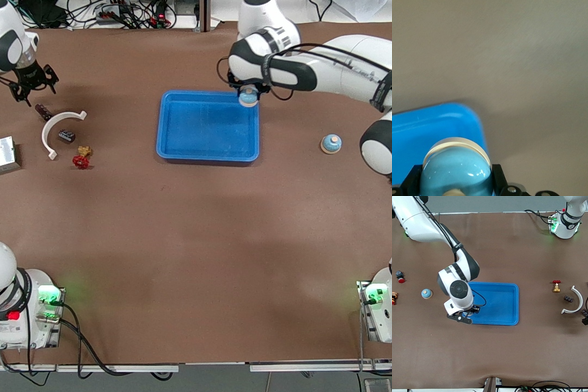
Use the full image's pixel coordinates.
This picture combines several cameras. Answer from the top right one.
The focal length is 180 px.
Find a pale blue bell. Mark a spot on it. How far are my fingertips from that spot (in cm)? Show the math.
Where the fingertips would meet: pixel (456, 171), depth ≈ 16.4 cm
Pale blue bell: pixel (456, 173), depth ≈ 12.1 cm
Forward = object depth - fingertip depth = 12.1 - 16.4 = -4.3 cm
Right of the fingertips ≈ 0.2 cm
Down from the fingertips ≈ -1.5 cm
Straight-line distance = sqrt(forward^2 + right^2 + down^2) = sqrt((-4.3)^2 + 0.2^2 + (-1.5)^2) = 4.6 cm
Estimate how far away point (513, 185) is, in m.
0.115
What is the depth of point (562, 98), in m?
0.242
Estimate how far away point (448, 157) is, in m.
0.128
